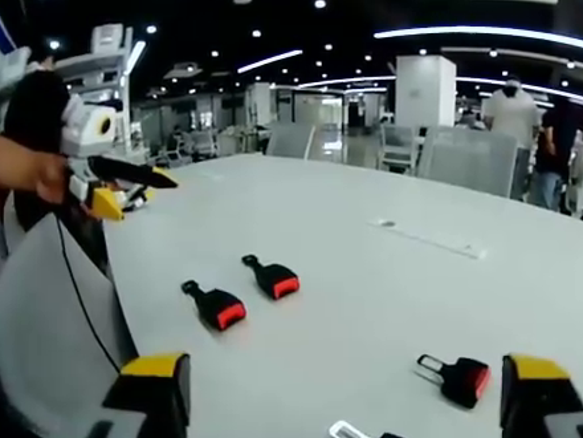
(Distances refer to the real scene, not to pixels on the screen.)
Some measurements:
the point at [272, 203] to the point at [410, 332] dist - 62.2 centimeters
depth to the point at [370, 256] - 52.0 centimeters
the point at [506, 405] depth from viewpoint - 6.1 centimeters
